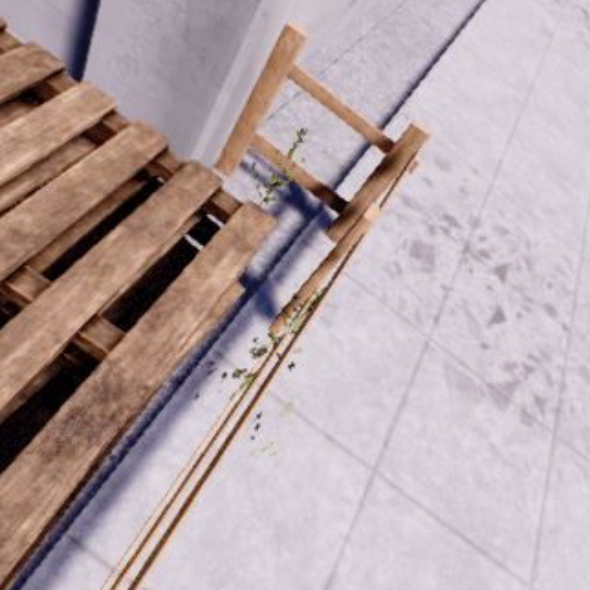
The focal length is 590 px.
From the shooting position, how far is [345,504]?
11.2ft

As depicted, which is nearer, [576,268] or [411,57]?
[576,268]

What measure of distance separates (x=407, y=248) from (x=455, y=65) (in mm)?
3656

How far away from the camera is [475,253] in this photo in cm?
532

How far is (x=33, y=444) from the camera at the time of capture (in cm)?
178

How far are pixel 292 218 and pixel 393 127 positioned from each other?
1.87 meters

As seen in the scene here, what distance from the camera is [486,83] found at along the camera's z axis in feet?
24.4

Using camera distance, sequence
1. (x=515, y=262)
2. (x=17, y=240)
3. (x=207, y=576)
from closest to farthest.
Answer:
(x=17, y=240), (x=207, y=576), (x=515, y=262)

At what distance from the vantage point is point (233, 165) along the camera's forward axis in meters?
4.53

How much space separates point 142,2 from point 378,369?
2.76m

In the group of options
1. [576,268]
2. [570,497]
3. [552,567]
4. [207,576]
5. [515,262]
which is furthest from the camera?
[576,268]

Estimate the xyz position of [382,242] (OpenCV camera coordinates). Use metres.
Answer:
(0.73, -0.44, 4.82)

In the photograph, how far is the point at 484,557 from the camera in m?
3.64

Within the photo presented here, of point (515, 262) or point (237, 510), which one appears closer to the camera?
point (237, 510)

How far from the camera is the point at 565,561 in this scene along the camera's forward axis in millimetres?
3904

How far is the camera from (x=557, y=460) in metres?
4.37

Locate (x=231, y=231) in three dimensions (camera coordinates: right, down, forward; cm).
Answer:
(-27, -28, 256)

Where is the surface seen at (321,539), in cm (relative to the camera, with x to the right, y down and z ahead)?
(15, 134, 325)

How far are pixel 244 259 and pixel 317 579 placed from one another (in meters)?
1.80

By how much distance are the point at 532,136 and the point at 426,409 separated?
4701mm

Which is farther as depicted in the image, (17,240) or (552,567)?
(552,567)

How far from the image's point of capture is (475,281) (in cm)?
510

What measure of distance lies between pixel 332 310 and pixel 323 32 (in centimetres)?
322
